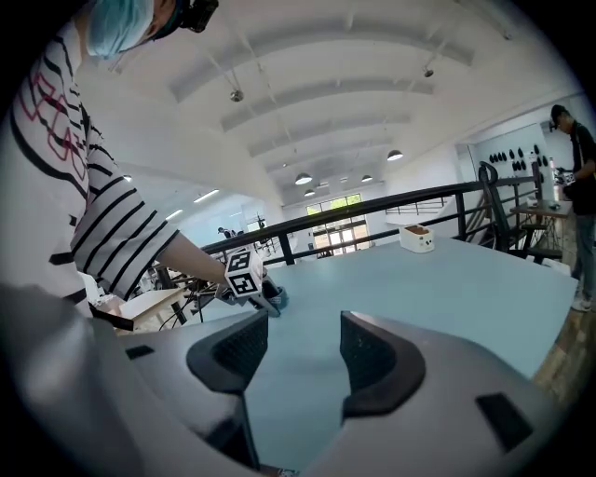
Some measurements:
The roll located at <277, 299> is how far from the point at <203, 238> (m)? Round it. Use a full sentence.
The straight-line distance between the point at <203, 238> and the roll located at <277, 299> is 5.62 meters.
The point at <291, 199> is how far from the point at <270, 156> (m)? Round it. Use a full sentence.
The straight-line distance between the point at <270, 156> and the point at <291, 199> is 2.37 meters.
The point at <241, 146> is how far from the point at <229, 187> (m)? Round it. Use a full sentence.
The straight-line distance between the point at <229, 187> and the point at <241, 146> is 1.79 meters.
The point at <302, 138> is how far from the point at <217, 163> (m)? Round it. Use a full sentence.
The straight-line distance between the point at <217, 163> and the point at <302, 138> is 2.72 meters.
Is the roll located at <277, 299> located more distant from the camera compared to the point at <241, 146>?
no
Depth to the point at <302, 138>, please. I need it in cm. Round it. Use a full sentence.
Relative to the camera, the point at <302, 138> sits at a depth of 383 centimeters.
